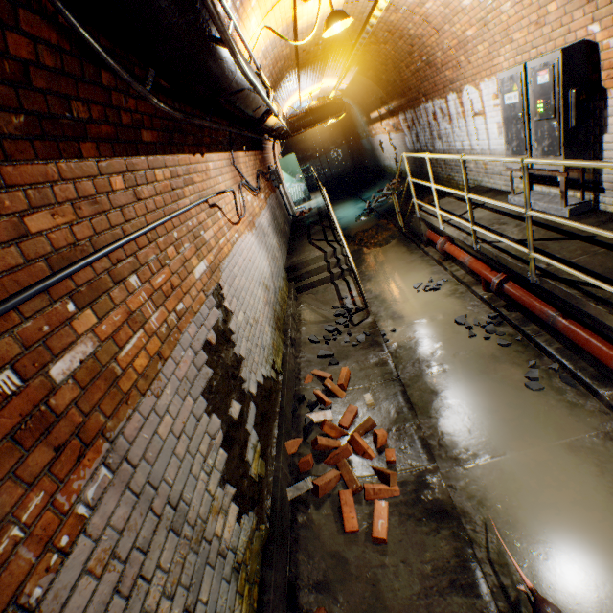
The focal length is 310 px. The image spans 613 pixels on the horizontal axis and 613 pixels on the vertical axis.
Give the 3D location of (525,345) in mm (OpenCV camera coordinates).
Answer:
(2750, 487, 3852)

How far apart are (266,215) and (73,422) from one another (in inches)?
249

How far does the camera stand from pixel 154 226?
2.19 m

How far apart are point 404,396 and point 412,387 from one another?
29cm

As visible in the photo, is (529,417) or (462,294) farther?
(462,294)

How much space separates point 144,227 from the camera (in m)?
2.08

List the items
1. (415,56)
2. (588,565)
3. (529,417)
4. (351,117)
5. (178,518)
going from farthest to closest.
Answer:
(351,117)
(415,56)
(529,417)
(588,565)
(178,518)

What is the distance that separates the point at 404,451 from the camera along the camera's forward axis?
3.14 meters

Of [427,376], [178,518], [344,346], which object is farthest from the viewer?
[344,346]

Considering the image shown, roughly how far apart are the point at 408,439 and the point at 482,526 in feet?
2.99

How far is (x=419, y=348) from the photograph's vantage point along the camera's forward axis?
4551mm

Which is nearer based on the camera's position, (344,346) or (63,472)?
(63,472)

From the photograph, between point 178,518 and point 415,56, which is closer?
point 178,518

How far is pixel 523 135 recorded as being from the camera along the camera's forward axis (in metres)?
4.34

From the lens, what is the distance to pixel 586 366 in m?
3.16

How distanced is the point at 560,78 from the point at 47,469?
549cm

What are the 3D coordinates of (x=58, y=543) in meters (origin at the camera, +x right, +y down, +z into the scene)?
(-0.88, 0.84, 1.09)

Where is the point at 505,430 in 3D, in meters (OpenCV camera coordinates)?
(1.99, 1.24, 3.07)

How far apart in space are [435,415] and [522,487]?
1013mm

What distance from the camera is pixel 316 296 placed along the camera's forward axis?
6.42 m

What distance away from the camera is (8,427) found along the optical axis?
3.43 feet

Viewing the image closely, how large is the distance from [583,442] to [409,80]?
8.49 m

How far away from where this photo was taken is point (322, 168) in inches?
770
